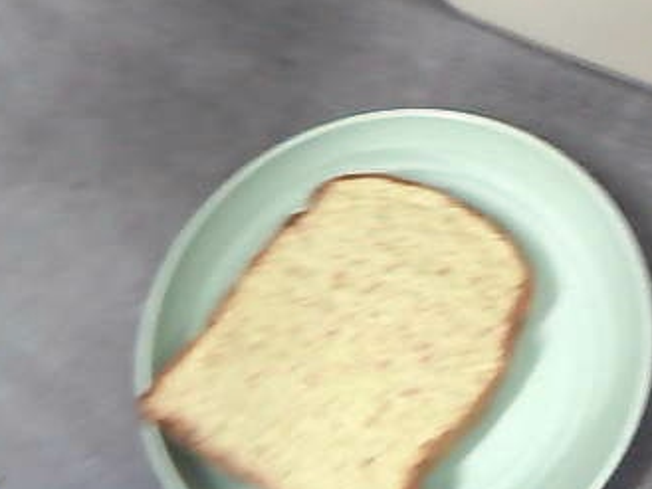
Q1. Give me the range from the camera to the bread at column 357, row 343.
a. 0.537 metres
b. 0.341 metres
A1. b

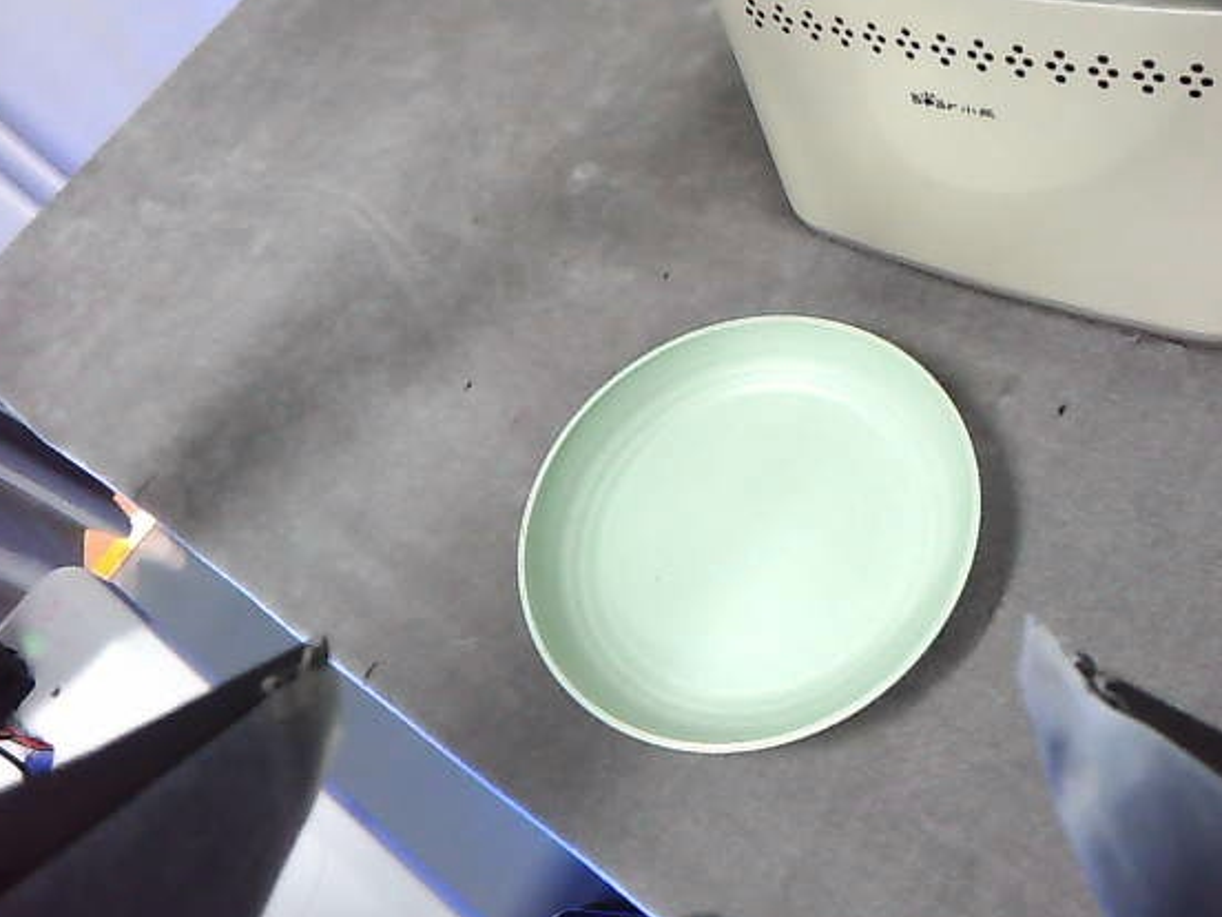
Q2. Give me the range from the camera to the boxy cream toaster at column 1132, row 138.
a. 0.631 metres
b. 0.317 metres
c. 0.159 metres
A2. b

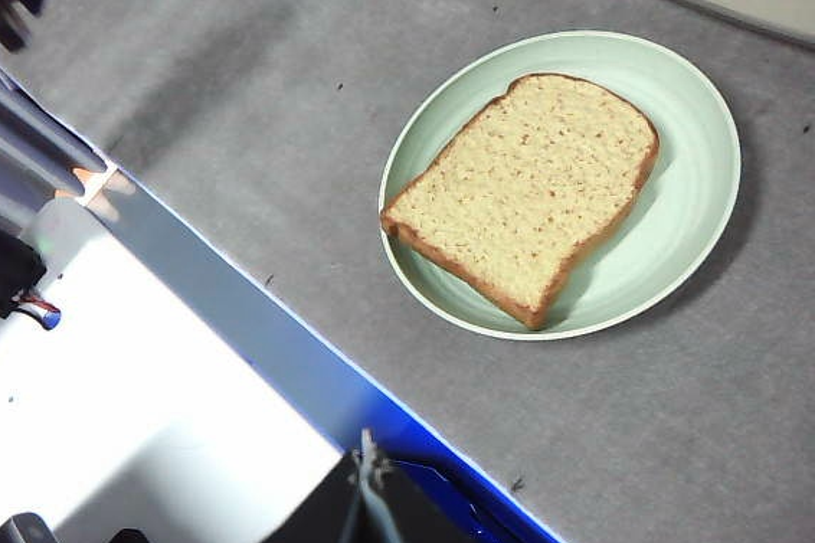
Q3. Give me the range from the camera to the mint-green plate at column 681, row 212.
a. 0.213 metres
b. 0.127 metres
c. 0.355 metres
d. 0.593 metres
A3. c

